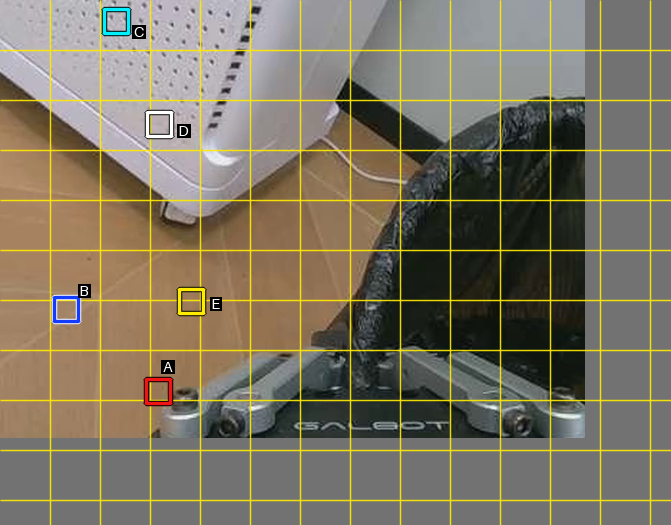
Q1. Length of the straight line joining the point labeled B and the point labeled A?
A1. 11.9 centimeters

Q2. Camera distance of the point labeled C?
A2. 54.9 centimeters

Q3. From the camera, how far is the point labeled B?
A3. 55.0 centimeters

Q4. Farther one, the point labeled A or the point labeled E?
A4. The point labeled E

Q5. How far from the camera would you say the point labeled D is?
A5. 57.9 centimeters

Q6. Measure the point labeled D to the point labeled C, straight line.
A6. 10.6 centimeters

